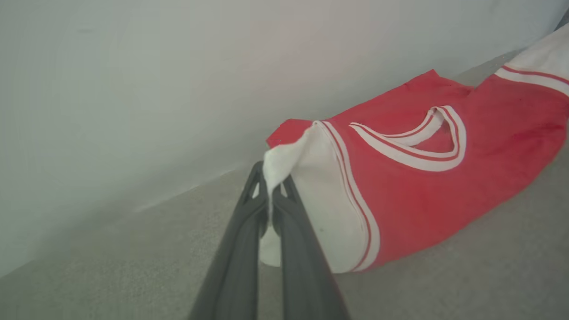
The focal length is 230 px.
Find the garment. Give the pixel, then the depth in inches.
(424, 187), 9.5 in
I'd like to know the distance between point (223, 39) and point (182, 100). Report lengths in inches.
4.6
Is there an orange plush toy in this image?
no
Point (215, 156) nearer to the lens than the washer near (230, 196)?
not in frame
